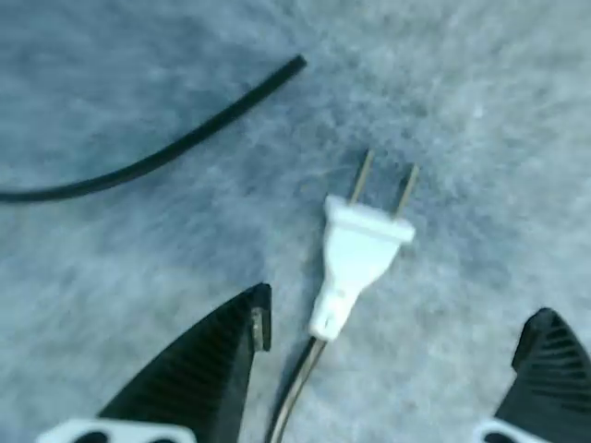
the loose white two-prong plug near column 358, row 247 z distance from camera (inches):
4.2
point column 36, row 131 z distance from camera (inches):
4.2
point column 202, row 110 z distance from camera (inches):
4.2
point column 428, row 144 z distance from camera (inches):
4.4
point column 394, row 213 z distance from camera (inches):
4.6
